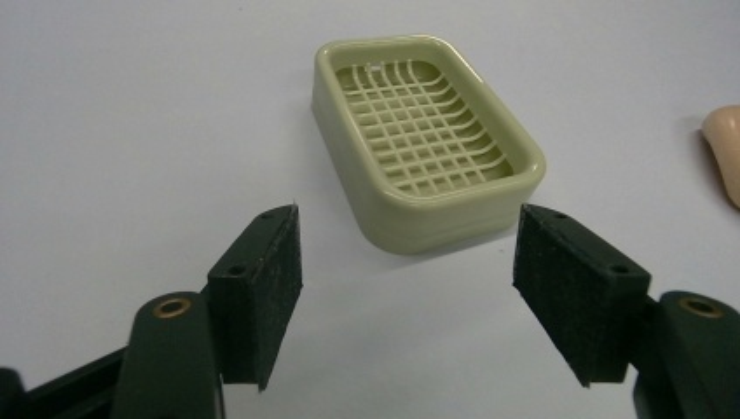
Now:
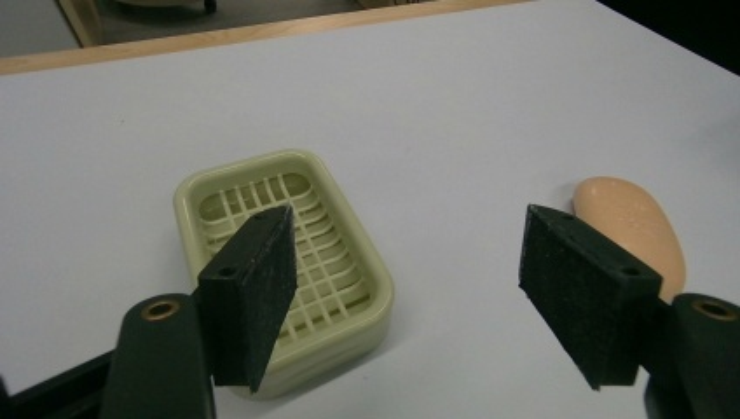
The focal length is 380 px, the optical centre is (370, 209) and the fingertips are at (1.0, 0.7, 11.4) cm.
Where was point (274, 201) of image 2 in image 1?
[404, 84]
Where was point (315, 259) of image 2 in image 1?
[451, 136]
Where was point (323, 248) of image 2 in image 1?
[458, 129]
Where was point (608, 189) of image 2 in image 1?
out of view
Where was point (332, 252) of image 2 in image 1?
[467, 133]
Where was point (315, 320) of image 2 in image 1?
[452, 178]
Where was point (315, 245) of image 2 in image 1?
[449, 124]
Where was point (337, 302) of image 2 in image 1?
[476, 172]
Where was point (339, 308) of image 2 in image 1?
[478, 175]
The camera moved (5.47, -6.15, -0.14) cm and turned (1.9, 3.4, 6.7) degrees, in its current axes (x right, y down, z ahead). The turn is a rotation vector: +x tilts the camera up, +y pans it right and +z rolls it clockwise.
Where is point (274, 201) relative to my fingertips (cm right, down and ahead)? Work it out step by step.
Same point in image 1: (404, 84)
Lens distortion: small
Without the rotation = (404, 84) rotated by (-1.9, -3.4, -6.7) degrees = (367, 96)
Shift in y = 96 − 201 = -105 px
Pixels from centre = 96 − 209 = -113 px
Depth = (focal length × move down − pixels from centre × move ahead) / shift = (380 × (-6.15) − (-113) × (-0.14)) / (-105) = (-2337 − 15.82) / (-105) = -2352.82 / (-105) = 22.4 cm
Right of the camera = (x − centre x) × depth / focal length = (274 − 370) × 22.4 / 380 = -5.7 cm
Down from the camera = (y − centre y) × depth / focal length = (201 − 209) × 22.4 / 380 = -0.5 cm
Offset = (right, down, depth) − fingertips = (-5.7, -0.5, 22.4) − (1.0, 0.7, 11.4) = (-6.7, -1.2, 11.0) cm
Between the fingers? no
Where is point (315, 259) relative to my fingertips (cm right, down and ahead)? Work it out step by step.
Same point in image 1: (451, 136)
Lens distortion: small
Without the rotation = (451, 136) rotated by (-1.9, -3.4, -6.7) degrees = (419, 142)
Shift in y = 142 − 259 = -117 px
Pixels from centre = 142 − 209 = -67 px
Depth = (focal length × move down − pixels from centre × move ahead) / shift = (380 × (-6.15) − (-67) × (-0.14)) / (-117) = (-2337 − 9.38) / (-117) = -2346.38 / (-117) = 20.1 cm
Right of the camera = (x − centre x) × depth / focal length = (315 − 370) × 20.1 / 380 = -2.9 cm
Down from the camera = (y − centre y) × depth / focal length = (259 − 209) × 20.1 / 380 = 2.6 cm
Offset = (right, down, depth) − fingertips = (-2.9, 2.6, 20.1) − (1.0, 0.7, 11.4) = (-3.9, 1.9, 8.7) cm
Between the fingers? no
